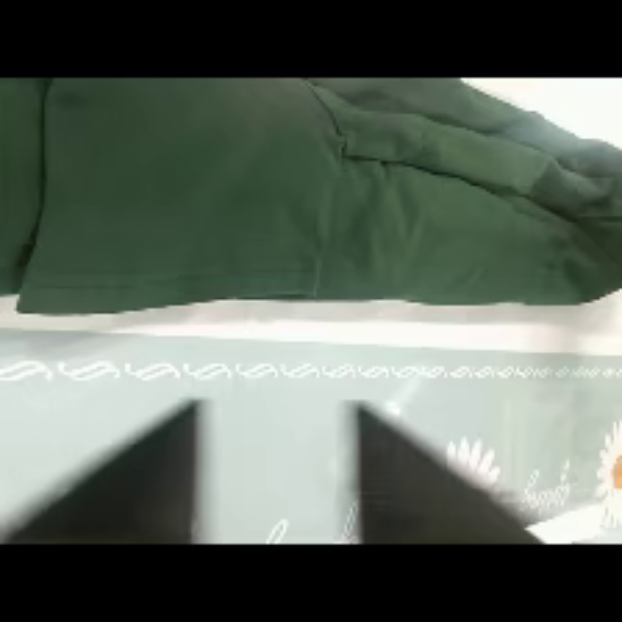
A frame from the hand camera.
Q1. Quick one: pixel (118,109) or pixel (440,259), which is farther out from the camera? Format: JSON
A1. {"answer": "pixel (440,259)"}

Q2. Depth reading at pixel (570,292), in inches? Format: JSON
A2. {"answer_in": 23.4}

Q3. distance camera pixel (115,170)
Answer in inches. Format: JSON
A3. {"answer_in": 12.0}

Q4. Work out whether pixel (198,187) or pixel (465,423) is the more distant one. Format: JSON
A4. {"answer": "pixel (465,423)"}

